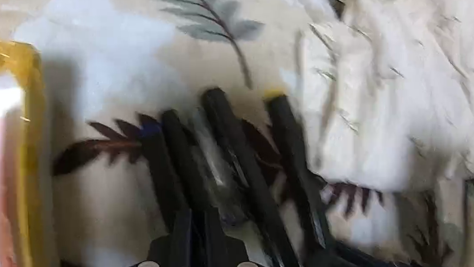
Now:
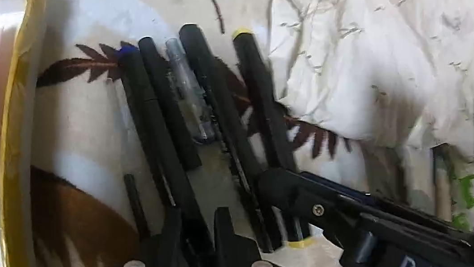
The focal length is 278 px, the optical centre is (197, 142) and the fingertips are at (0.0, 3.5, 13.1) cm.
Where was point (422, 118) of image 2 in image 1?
[456, 153]
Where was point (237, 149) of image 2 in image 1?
[267, 223]
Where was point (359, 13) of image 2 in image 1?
[397, 53]
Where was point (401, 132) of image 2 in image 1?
[436, 173]
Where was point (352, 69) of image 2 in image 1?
[389, 124]
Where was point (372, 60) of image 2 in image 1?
[410, 109]
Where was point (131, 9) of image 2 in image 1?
[145, 70]
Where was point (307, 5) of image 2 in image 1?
[340, 43]
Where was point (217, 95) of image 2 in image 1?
[245, 168]
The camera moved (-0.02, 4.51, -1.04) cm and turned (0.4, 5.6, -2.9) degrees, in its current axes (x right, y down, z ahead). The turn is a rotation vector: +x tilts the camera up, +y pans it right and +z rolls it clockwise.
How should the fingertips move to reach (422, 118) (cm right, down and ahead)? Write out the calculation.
In image 1: (456, 153)
Lens distortion: too large to triangulate
Estimated depth ~ 20.7 cm
Right of the camera ~ 22.3 cm
Down from the camera ~ -2.4 cm
From the fingertips = (right, down, depth) - fingertips = (22.3, -2.4, 20.7) - (0.0, 3.5, 13.1) = (22.3, -5.9, 7.6) cm
Between the fingers? no
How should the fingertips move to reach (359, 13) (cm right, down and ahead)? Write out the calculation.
In image 1: (397, 53)
Lens distortion: too large to triangulate
Estimated depth ~ 16.8 cm
Right of the camera ~ 12.4 cm
Down from the camera ~ -9.9 cm
From the fingertips = (right, down, depth) - fingertips = (12.4, -9.9, 16.8) - (0.0, 3.5, 13.1) = (12.4, -13.4, 3.7) cm
Between the fingers? no
